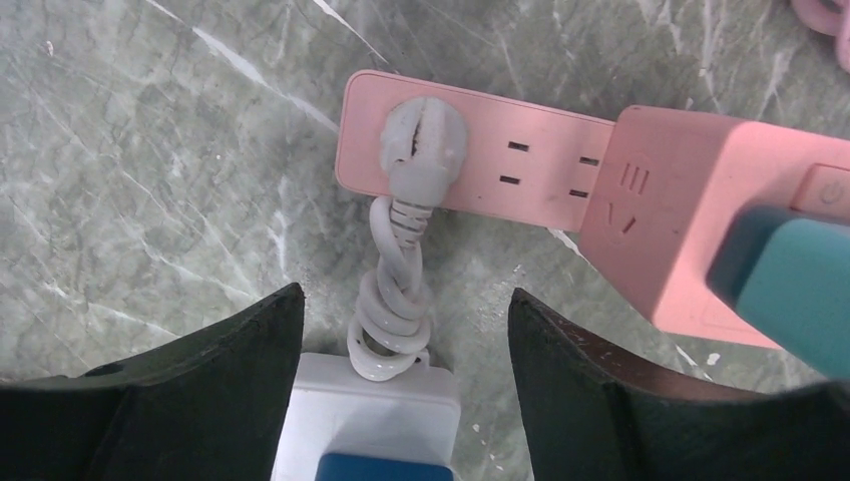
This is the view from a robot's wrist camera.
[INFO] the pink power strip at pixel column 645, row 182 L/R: right
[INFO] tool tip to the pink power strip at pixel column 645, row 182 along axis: 19 mm
